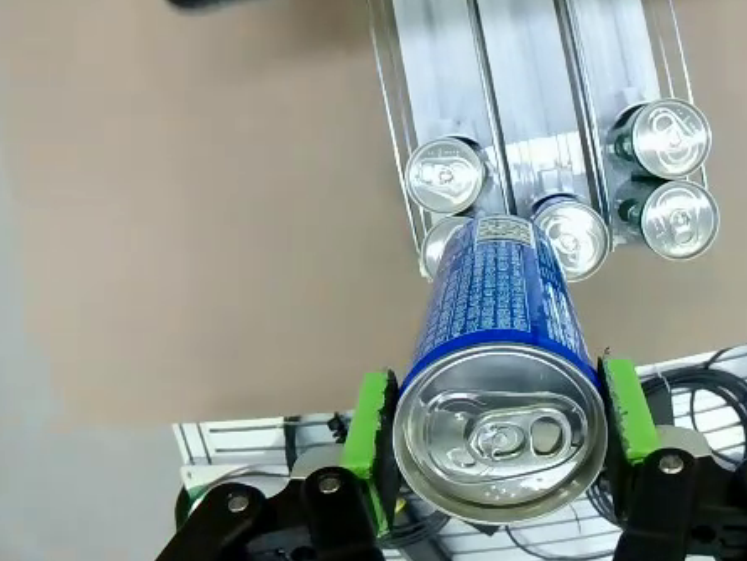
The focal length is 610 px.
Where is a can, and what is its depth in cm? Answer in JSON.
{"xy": [578, 234], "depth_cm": 37.8}
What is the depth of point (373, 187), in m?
0.53
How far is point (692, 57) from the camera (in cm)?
49.1
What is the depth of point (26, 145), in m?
0.57
